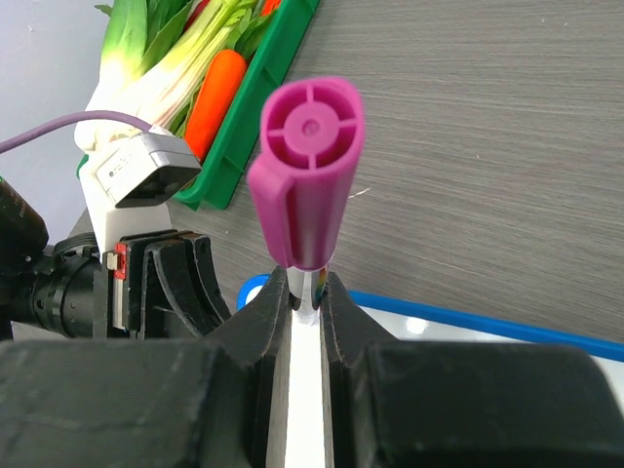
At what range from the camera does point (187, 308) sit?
0.218 metres

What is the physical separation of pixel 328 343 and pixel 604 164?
0.316m

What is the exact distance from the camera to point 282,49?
46.6 cm

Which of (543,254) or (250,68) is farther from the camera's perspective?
(250,68)

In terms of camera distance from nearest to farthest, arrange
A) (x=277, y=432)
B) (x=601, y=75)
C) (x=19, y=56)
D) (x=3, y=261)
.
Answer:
(x=277, y=432)
(x=3, y=261)
(x=601, y=75)
(x=19, y=56)

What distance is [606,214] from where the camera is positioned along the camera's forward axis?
0.913ft

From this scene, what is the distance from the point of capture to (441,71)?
0.391 m

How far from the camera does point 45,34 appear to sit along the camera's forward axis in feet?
1.758

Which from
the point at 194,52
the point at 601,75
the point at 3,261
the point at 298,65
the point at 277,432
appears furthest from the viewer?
the point at 298,65

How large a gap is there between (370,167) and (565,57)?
7.76 inches

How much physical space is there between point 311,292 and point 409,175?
0.275 m

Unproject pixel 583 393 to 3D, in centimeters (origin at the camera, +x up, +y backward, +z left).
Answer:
(-1.4, -3.2, -2.3)

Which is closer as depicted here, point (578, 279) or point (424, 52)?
point (578, 279)

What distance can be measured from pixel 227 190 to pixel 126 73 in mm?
172

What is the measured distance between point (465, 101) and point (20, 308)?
1.292 ft

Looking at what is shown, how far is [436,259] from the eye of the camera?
1.051 feet

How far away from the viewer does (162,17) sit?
1.392ft

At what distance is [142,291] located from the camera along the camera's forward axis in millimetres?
211

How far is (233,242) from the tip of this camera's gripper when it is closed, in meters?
0.288

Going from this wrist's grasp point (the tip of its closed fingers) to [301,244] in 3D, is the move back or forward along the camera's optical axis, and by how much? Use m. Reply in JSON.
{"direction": "back", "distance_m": 0.072}

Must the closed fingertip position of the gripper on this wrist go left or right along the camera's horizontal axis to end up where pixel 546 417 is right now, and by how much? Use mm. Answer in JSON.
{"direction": "right", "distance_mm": 22}

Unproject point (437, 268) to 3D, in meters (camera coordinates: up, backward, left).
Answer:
(-0.029, -0.317, -0.103)

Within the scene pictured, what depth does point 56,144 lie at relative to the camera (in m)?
0.585

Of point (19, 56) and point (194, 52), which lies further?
point (19, 56)

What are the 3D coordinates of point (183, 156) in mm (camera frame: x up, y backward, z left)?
(45, -224, 76)

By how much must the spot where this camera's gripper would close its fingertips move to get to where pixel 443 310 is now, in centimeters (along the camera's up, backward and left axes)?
(-1.7, -2.5, -6.2)

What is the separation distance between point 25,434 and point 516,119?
0.385 metres
